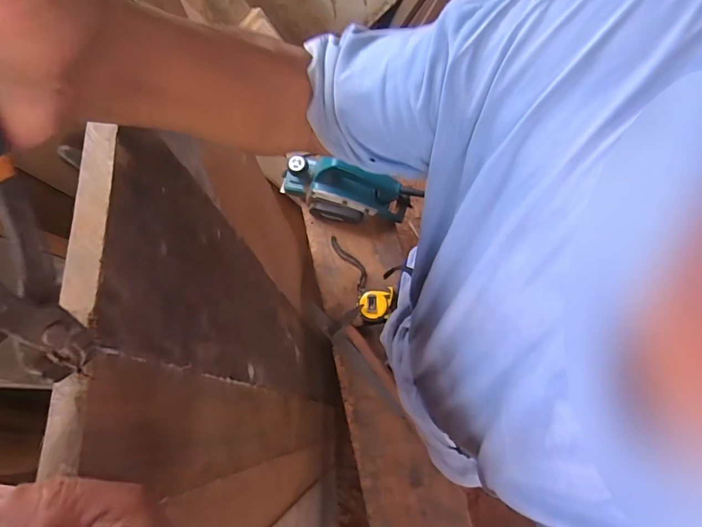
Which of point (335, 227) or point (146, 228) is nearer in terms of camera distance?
point (146, 228)

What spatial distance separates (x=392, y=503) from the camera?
773 mm

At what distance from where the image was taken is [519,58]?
22.1 cm

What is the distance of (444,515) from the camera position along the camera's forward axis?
0.755 meters

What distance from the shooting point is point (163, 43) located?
21.0cm

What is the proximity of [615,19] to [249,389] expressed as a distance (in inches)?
17.60

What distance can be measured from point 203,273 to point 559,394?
29.8 centimetres

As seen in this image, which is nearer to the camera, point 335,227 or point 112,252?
point 112,252

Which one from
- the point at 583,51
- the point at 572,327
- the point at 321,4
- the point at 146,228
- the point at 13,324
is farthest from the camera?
the point at 321,4

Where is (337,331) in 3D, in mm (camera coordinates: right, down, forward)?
(-25, 134, 832)

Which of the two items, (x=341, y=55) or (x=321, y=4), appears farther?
(x=321, y=4)

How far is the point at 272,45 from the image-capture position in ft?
1.003

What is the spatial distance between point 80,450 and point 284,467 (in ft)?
1.441

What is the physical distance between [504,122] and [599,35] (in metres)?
0.057

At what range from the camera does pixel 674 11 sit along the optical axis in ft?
0.605

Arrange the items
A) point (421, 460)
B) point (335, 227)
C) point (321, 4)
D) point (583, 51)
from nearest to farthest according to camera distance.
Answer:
point (583, 51), point (421, 460), point (335, 227), point (321, 4)

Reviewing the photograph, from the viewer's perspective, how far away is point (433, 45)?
0.258 metres

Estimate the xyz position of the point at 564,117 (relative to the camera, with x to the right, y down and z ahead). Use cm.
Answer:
(10.7, -7.3, 21.3)

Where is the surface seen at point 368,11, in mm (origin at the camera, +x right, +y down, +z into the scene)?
(63, -878, 1478)

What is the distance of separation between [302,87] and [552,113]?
0.177 m

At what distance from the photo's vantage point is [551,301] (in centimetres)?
24.1

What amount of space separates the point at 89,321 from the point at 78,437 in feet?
0.189

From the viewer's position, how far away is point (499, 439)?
30.9 centimetres
